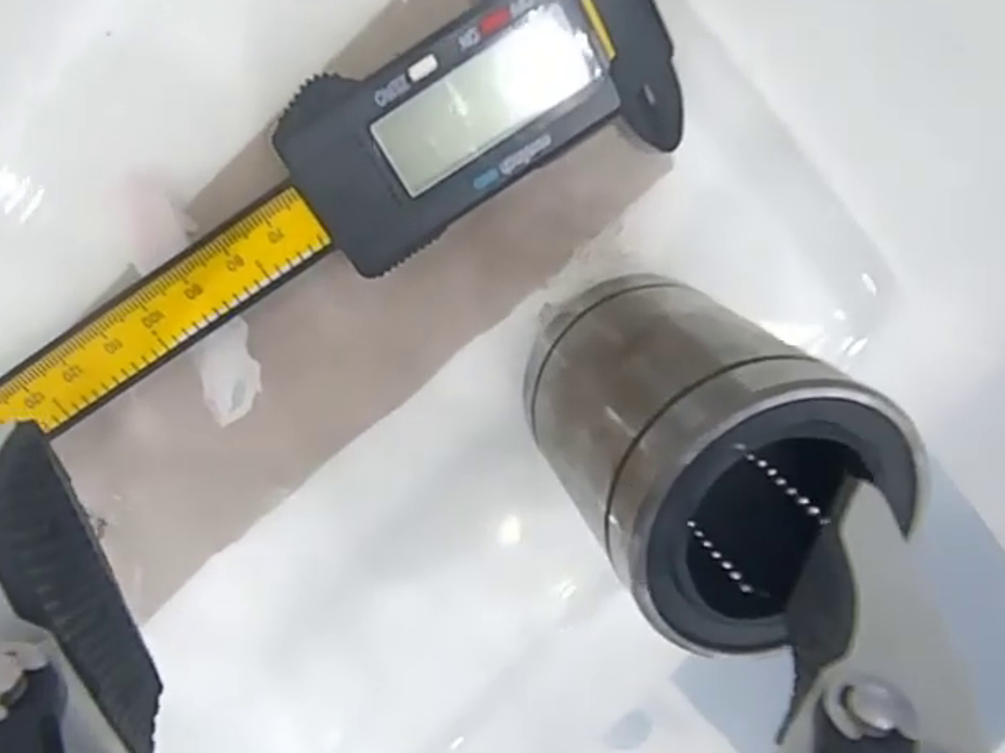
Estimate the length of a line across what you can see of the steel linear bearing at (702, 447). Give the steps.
True size ≈ 4.4 cm
Endpoints: (602, 547), (800, 352)
Size in the image = √((800 - 602)² + (547 - 352)²) = 278 px
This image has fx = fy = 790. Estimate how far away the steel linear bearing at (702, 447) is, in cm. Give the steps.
Depth = focal length × true size / size in the image = 790 × 4.4 / 278 = 12.5 cm
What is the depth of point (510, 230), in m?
0.17
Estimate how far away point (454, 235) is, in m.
0.17
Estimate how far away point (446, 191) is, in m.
0.15
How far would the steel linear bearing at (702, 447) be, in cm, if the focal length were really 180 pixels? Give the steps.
Depth = focal length × true size / size in the image = 180 × 4.4 / 278 = 2.8 cm
